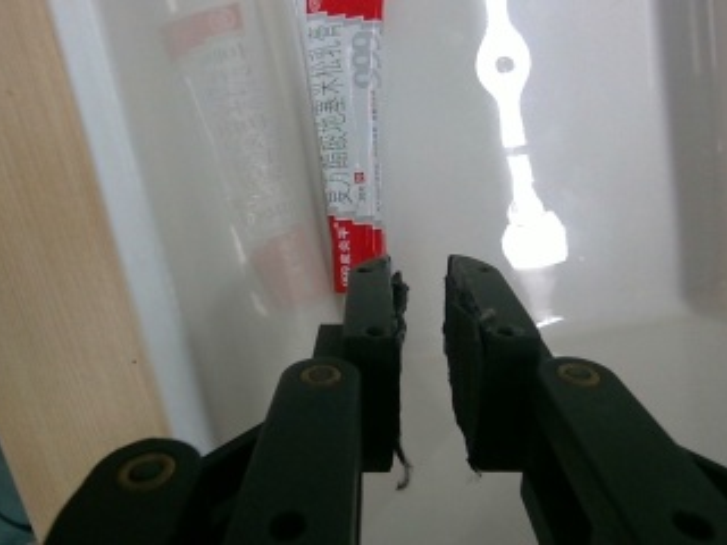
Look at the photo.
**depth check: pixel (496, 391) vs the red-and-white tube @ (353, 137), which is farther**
red-and-white tube @ (353, 137)

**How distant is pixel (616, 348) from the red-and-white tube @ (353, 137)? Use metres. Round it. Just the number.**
0.14

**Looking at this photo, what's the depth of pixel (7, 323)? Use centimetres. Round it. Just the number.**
22

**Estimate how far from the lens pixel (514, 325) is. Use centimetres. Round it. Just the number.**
8

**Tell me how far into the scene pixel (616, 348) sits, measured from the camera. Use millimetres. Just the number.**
200

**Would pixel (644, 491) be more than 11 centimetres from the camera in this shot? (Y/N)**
N

